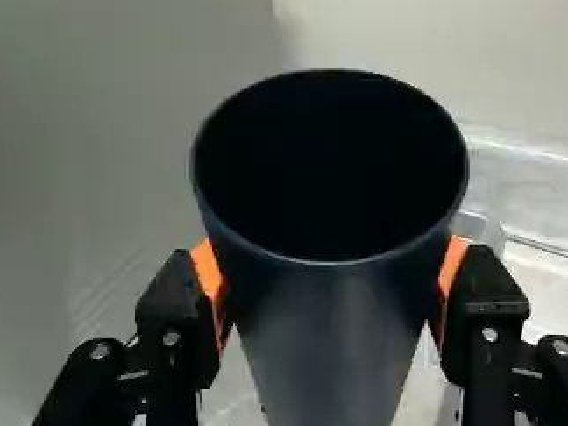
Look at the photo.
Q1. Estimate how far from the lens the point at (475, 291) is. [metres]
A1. 0.120

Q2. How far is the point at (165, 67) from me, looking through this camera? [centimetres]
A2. 28.0

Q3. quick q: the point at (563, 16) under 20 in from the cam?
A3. yep

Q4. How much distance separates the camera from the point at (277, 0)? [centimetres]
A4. 43.1

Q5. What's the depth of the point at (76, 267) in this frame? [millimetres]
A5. 274

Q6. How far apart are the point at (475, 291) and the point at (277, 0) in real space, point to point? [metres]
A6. 0.405

